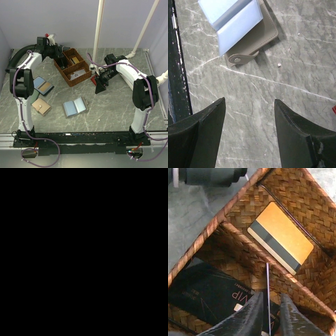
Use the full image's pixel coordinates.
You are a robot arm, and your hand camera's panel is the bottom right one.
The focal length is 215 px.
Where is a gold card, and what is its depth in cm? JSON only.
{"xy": [281, 236], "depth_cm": 27.6}
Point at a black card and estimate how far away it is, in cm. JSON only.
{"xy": [204, 296], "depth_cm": 22.9}
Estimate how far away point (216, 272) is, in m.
0.236
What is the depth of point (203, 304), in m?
0.229
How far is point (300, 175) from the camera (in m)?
0.213
